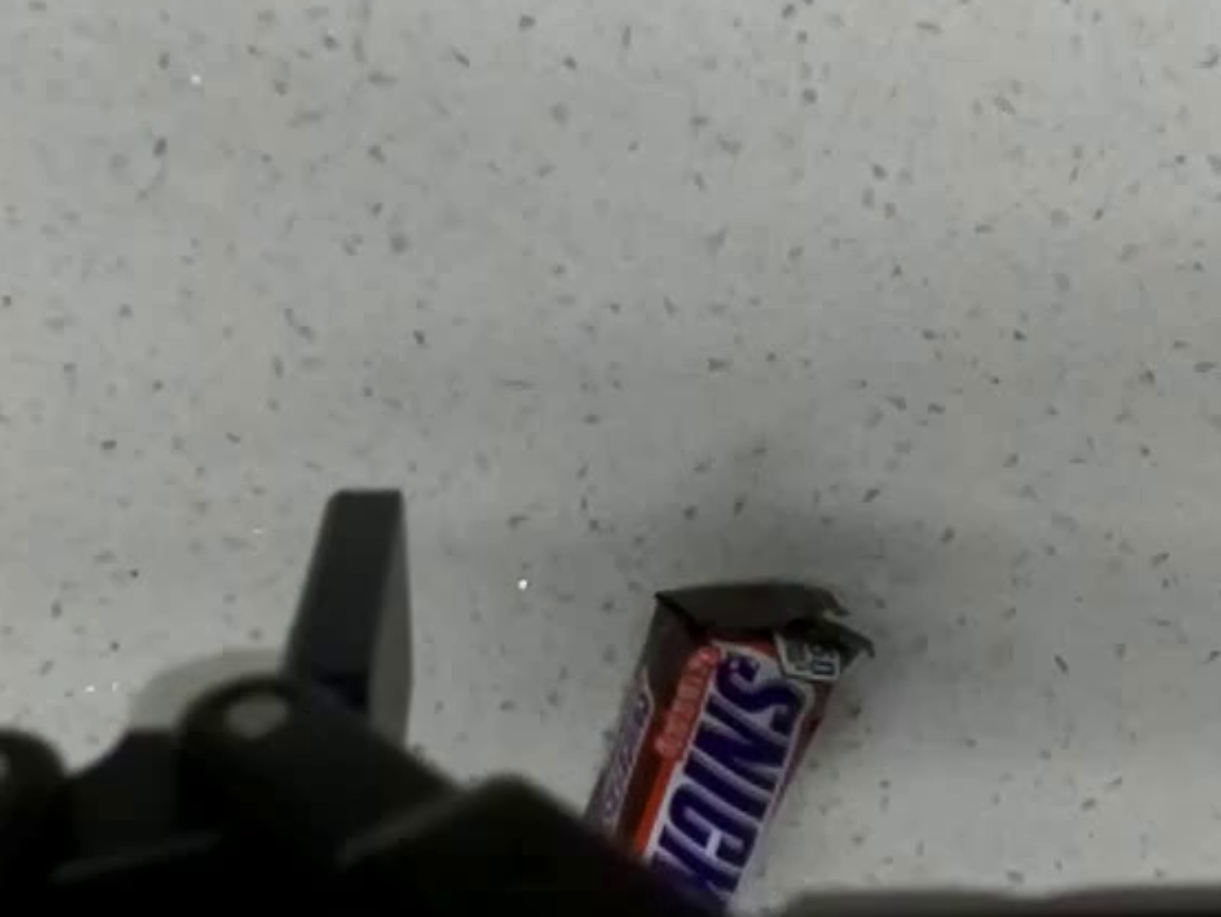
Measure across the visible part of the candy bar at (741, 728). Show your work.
True size ≈ 3.1 cm
Edge pixels: (635, 670), (800, 760)
Size in the image = √((800 − 635)² + (760 − 670)²) = 188 px
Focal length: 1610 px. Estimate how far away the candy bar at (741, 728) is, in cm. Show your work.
Depth = focal length × true size ÷ size in the image = 1610 × 3.1 ÷ 188 = 26.5 cm
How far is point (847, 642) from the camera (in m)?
0.28
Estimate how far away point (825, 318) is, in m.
0.28
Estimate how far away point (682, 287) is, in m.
0.27
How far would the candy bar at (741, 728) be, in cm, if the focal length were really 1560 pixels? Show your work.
Depth = focal length × true size ÷ size in the image = 1560 × 3.1 ÷ 188 = 25.7 cm
